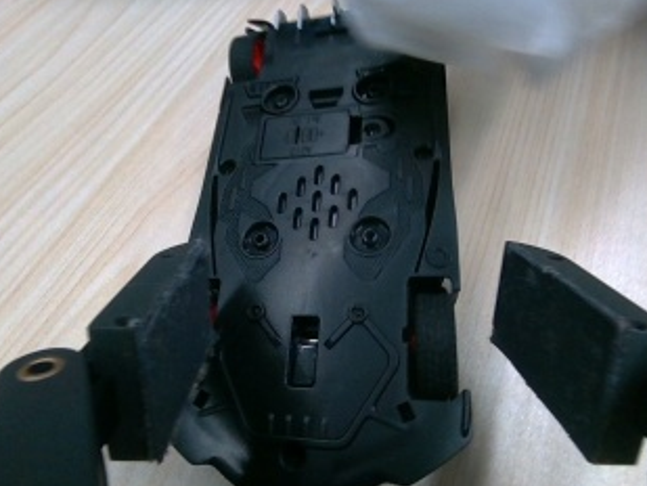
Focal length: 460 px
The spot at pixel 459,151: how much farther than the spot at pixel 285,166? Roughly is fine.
0.05 m
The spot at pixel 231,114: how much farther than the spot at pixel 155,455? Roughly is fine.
0.06 m
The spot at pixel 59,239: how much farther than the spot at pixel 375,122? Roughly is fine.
0.04 m
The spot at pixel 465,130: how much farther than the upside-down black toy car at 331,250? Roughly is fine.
0.07 m
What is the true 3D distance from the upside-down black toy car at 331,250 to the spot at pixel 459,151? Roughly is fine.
0.09 m
